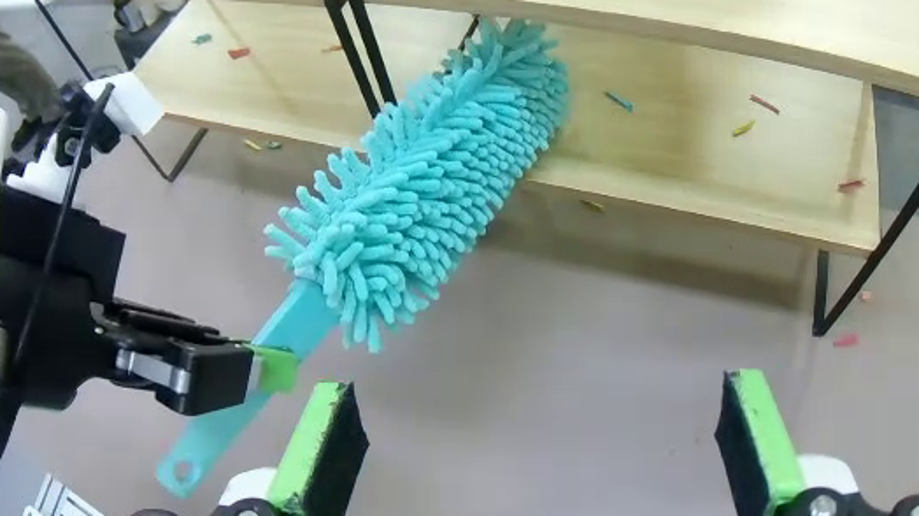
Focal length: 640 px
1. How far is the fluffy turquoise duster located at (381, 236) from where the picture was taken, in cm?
35.5cm.
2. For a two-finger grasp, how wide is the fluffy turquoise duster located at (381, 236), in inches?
4.0in.
